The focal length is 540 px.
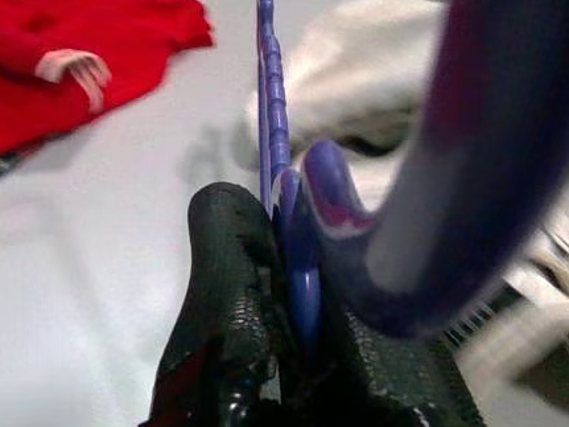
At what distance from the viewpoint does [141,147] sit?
0.322m

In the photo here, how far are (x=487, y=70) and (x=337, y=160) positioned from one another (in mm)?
23

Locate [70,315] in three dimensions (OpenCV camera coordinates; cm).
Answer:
(-8.7, 4.1, 21.4)

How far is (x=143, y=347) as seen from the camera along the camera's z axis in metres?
0.206

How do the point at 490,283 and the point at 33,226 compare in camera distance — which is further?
the point at 33,226

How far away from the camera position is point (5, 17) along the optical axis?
34.4 centimetres

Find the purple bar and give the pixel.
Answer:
(271,116)

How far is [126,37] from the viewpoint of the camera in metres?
0.398

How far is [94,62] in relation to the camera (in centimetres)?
31.8

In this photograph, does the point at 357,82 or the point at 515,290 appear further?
the point at 357,82

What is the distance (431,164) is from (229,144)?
276mm

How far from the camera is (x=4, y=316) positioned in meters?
0.210

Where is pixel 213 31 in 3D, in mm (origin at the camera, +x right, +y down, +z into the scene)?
(-69, -176, 505)

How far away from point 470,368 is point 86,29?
34.8cm

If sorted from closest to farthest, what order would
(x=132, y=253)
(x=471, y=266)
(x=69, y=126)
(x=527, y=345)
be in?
(x=471, y=266) < (x=527, y=345) < (x=132, y=253) < (x=69, y=126)

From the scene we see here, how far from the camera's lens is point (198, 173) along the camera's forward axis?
0.307 m

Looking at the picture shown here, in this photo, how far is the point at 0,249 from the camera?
239mm

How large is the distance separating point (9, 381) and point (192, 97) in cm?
24.6
